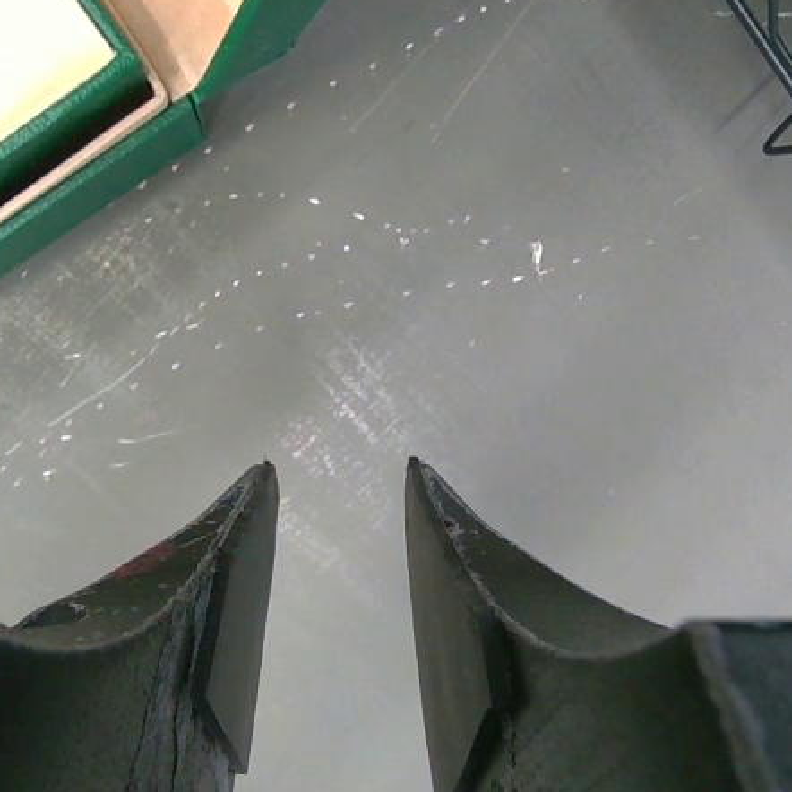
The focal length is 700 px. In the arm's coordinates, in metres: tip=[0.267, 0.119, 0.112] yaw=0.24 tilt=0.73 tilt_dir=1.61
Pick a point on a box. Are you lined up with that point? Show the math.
Box: pixel (198, 18)
Going straight down, the gripper lands at: (294, 396)
Offset right in the picture ≈ -0.029 m
Offset up in the picture ≈ 0.102 m
Picture right, in the arm's axes = (cos(yaw), sin(yaw)) = (cos(0.24), sin(0.24)) = (0.971, 0.238)
Picture up, in the arm's axes = (-sin(yaw), cos(yaw)) = (-0.238, 0.971)
Move = offset right · picture right + offset up · picture up = -0.029 · (0.971, 0.238) + 0.102 · (-0.238, 0.971) = (-0.052, 0.092) m
Target = tip + move = (0.267, 0.119) + (-0.052, 0.092) = (0.215, 0.211) m
Distance to move = √((-0.052)² + 0.092²) = 0.106 m
Lined up (within 0.02 m)? 0.106 ≥ 0.02, so no
